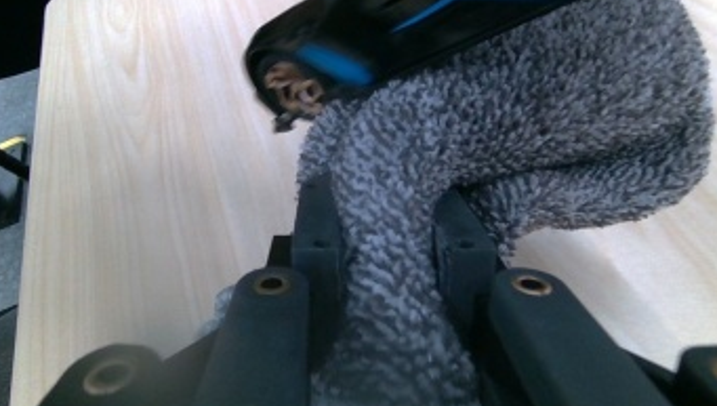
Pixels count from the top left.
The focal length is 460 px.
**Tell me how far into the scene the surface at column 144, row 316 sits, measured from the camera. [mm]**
around 198 mm

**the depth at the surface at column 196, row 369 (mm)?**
around 62 mm

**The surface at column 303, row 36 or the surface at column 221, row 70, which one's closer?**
the surface at column 303, row 36

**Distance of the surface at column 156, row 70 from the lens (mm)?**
around 293 mm

